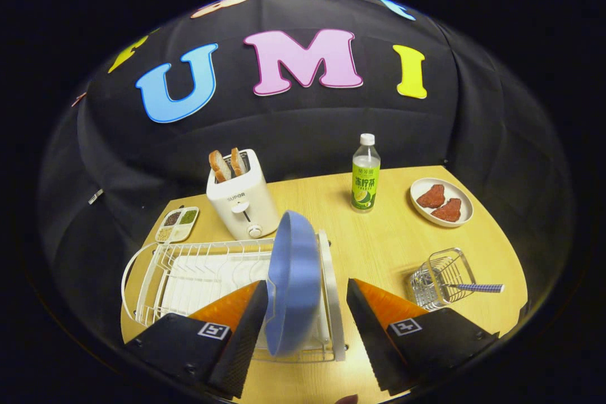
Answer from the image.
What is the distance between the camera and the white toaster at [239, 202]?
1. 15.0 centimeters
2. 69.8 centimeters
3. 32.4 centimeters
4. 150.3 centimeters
3.
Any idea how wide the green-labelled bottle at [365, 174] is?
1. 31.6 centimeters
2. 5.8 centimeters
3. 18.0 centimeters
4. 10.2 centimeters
2.
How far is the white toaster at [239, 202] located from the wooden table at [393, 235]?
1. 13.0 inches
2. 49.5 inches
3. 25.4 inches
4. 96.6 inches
1.
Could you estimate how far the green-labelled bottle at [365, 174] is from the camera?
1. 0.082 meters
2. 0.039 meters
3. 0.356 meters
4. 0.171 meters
3.
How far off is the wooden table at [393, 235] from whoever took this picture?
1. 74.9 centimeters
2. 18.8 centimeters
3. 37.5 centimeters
3.
